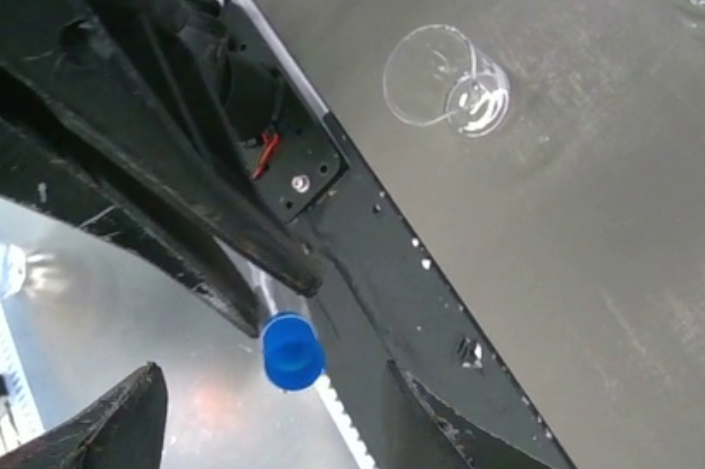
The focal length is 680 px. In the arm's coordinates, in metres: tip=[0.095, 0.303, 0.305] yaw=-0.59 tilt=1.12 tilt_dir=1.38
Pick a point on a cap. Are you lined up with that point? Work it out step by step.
Cap: at (291, 354)
Where the gripper would land if lowered vertically: (273, 382)
Error right in the image ≈ 0.008 m
Error up in the image ≈ 0.006 m
Image right, in the arm's axes = (cos(yaw), sin(yaw)) = (cos(-0.59), sin(-0.59)) = (0.831, -0.556)
Image up, in the arm's axes = (-sin(yaw), cos(yaw)) = (0.556, 0.831)
Move = error right × image right + error up × image up = 0.008 × (0.831, -0.556) + 0.006 × (0.556, 0.831) = (0.010, 0.001) m
New position = tip + move = (0.095, 0.303) + (0.010, 0.001) = (0.105, 0.304) m
Length of the move = √(0.010² + 0.001²) = 0.010 m
Lined up (within 0.02 m)? 0.010 < 0.02, so yes
